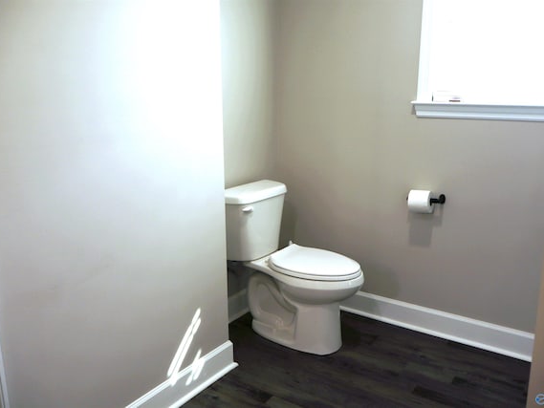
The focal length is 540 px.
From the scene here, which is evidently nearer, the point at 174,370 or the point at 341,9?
the point at 174,370

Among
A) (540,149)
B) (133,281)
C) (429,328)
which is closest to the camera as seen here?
(133,281)

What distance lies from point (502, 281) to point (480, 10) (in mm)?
1288

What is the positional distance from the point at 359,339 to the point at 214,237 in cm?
101

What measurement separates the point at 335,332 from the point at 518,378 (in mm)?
847

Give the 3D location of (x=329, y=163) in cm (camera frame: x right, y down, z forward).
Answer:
(32, -23, 303)

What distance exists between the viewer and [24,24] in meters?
1.51

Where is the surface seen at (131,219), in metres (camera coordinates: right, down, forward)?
(-0.51, 0.06, 1.93)

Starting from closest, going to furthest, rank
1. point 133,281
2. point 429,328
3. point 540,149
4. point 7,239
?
point 7,239, point 133,281, point 540,149, point 429,328

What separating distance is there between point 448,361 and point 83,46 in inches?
83.1

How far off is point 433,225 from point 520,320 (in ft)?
1.98

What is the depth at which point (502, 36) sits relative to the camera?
247 centimetres

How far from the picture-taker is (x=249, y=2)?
2779 mm

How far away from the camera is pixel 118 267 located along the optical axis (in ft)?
6.27

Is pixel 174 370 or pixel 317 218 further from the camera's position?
pixel 317 218

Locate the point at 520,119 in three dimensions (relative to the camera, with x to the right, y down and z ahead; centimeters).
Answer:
(112, -38, 242)

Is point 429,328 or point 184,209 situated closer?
point 184,209

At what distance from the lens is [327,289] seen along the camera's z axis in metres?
2.50

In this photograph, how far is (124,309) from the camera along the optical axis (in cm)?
196

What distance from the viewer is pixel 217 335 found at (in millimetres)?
2457

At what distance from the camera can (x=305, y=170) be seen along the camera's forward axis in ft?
10.3

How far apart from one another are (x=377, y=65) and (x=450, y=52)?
0.36m

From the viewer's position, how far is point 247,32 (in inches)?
110
